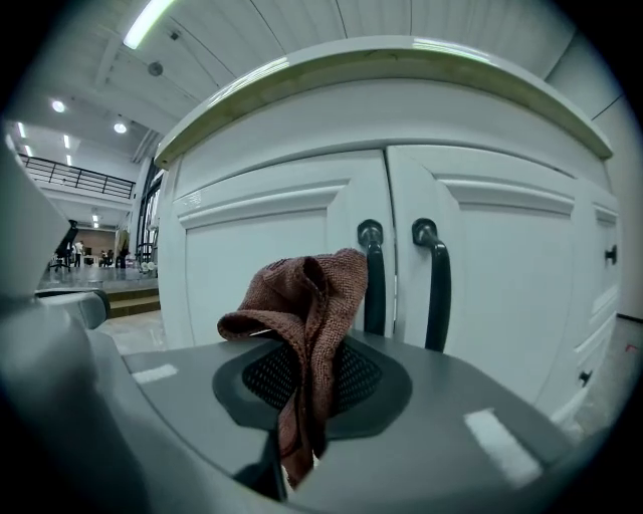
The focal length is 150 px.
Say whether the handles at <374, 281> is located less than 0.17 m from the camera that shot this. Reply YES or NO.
YES.

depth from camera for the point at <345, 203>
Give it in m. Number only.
0.111

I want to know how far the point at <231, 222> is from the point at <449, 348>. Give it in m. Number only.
0.229

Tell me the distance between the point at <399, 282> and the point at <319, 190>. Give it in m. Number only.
0.092

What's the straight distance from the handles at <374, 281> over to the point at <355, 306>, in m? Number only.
0.018

